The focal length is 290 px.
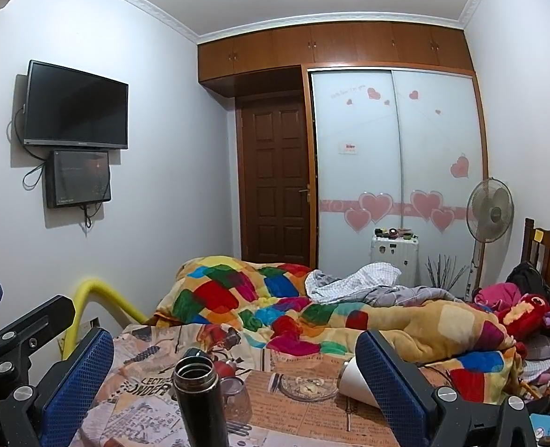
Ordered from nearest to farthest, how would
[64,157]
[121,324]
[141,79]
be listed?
[64,157]
[121,324]
[141,79]

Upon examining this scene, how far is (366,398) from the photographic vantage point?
1.465 ft

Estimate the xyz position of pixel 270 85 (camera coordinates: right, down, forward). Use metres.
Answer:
(-0.002, -1.400, 2.697)

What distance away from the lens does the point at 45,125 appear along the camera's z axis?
37.64 inches

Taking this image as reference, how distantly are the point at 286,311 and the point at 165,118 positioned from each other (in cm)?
172.2

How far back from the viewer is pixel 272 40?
7.297 ft

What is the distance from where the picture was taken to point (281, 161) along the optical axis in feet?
9.863

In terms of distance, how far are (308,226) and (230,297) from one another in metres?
2.044

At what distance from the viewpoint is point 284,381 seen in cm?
55.1

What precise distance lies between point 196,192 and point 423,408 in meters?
2.561

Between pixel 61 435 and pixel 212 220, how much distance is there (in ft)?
9.072

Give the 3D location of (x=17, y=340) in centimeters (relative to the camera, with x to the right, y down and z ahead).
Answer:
(-11.3, 5.0, 8.2)

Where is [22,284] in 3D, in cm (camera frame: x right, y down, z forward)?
(-112.4, 24.8, 90.8)

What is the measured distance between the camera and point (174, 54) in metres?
2.047

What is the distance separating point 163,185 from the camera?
201.5 centimetres

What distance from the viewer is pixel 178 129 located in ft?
7.185

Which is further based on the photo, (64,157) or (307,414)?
(64,157)

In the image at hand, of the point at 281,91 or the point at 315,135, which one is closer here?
the point at 315,135

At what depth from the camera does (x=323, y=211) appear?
2.366 m

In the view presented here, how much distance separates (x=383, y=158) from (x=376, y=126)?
0.871 ft

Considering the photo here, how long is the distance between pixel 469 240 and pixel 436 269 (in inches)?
15.20

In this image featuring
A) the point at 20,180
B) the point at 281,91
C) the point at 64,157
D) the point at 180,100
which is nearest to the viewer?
the point at 20,180

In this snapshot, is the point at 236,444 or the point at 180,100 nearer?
the point at 236,444
